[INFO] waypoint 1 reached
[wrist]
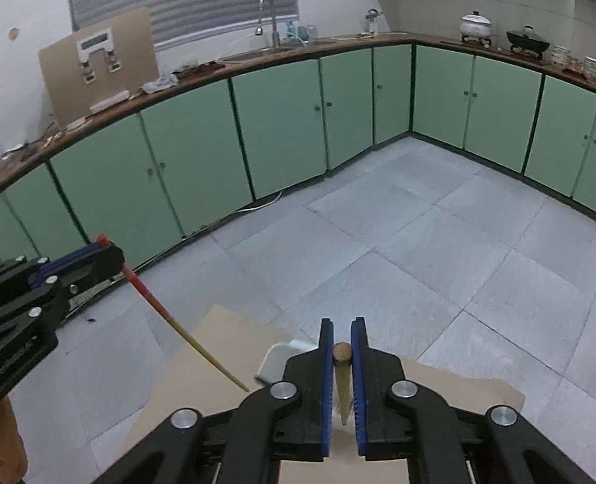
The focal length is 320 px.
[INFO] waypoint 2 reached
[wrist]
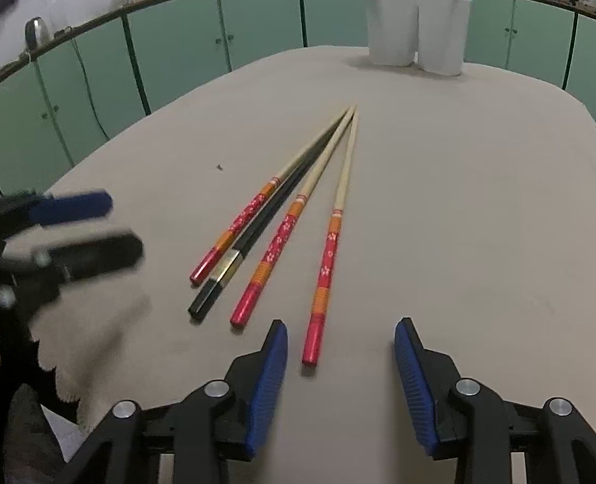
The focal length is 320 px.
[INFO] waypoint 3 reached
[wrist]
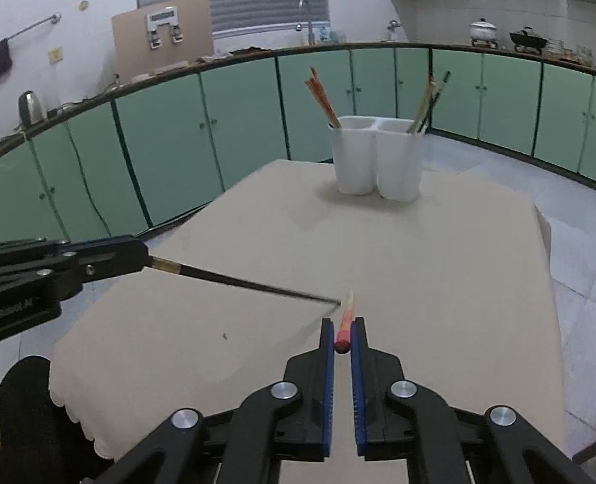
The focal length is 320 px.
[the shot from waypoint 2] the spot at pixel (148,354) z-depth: 0.13 metres
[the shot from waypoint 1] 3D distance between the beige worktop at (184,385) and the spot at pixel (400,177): 1.72 metres
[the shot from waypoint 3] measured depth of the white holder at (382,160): 0.48 metres
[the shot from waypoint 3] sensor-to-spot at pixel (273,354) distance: 0.30 metres
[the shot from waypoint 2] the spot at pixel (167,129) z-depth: 0.33 metres
